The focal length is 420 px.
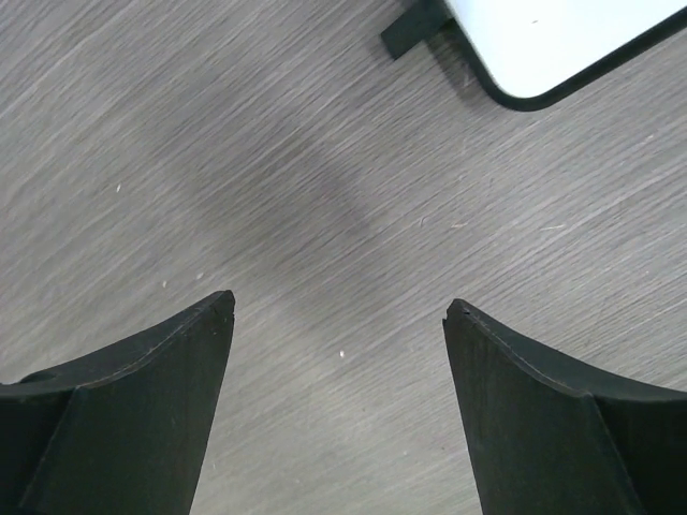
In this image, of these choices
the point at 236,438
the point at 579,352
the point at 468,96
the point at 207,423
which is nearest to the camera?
the point at 207,423

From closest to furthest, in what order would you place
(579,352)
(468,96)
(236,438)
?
(468,96)
(579,352)
(236,438)

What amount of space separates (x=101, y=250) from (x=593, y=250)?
26.7 cm

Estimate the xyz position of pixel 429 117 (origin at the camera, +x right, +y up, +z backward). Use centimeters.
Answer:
(4.2, 6.9, -20.7)

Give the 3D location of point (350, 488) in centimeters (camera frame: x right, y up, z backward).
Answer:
(0.3, -14.3, -25.7)

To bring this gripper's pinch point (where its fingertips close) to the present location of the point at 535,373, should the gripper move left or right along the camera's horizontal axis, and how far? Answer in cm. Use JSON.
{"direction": "right", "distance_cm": 4.0}

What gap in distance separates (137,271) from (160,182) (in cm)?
5.3

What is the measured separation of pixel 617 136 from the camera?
20.2 cm

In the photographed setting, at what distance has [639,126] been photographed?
0.200 meters

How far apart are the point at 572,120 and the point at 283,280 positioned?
0.548ft

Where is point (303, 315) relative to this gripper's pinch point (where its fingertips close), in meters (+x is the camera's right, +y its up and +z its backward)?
(-0.021, -0.015, -0.086)

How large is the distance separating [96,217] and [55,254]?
36 millimetres

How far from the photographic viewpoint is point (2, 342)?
10.05 inches

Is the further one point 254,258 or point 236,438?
point 236,438

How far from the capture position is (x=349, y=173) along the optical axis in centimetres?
21.6

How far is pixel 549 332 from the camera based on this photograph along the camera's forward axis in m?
0.226

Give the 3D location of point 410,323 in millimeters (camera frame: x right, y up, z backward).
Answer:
(36, -36, -231)

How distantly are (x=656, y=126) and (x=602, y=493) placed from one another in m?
0.201

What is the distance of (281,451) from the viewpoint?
0.837 ft

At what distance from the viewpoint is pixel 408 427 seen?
0.803 ft

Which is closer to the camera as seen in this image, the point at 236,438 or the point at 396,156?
the point at 396,156

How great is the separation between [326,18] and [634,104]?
6.02 inches

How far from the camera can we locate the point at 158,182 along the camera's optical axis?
22.6cm

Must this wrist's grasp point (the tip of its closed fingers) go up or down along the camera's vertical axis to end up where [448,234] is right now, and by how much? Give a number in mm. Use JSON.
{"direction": "up", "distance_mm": 30}

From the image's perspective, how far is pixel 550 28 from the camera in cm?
15.8

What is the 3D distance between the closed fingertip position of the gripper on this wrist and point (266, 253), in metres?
0.091

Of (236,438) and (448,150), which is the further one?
(236,438)
